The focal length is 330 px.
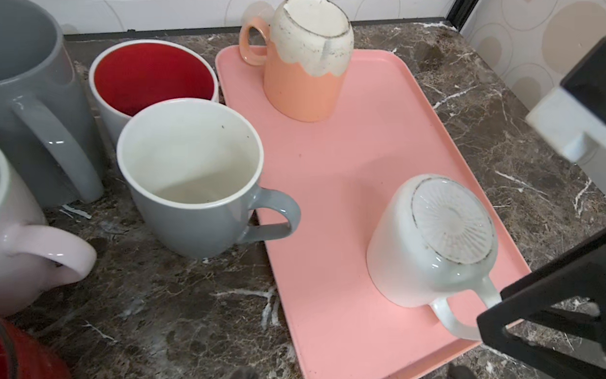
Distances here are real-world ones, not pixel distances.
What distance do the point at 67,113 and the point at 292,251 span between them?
18.1cm

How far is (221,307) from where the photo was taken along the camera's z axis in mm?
266

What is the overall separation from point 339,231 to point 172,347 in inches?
6.35

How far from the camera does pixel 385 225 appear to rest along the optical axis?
0.851 ft

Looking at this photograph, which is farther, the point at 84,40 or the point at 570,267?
the point at 84,40

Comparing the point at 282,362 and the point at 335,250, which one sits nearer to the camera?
the point at 282,362

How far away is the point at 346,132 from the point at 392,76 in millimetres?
143

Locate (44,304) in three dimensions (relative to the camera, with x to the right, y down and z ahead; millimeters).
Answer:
(-172, 74, 250)

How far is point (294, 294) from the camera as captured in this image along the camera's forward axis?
278 millimetres

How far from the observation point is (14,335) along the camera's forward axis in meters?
0.168

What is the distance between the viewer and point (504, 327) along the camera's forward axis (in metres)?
0.157

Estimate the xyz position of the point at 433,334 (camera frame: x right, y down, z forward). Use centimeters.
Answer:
(11.9, 12.4, 27.9)

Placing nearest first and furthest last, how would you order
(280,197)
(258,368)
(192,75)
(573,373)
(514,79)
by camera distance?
(573,373) → (280,197) → (258,368) → (192,75) → (514,79)

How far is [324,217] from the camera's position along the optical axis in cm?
32.4

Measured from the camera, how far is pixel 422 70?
501 mm

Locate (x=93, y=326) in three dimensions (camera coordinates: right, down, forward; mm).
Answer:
(-141, 89, 247)

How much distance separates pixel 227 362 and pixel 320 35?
279 mm

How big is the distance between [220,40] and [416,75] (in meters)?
0.283

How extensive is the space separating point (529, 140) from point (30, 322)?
23.60 inches

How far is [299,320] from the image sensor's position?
0.267m

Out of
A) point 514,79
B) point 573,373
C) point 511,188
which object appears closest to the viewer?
point 573,373

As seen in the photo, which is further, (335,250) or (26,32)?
(335,250)

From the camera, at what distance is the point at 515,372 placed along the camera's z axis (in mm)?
276
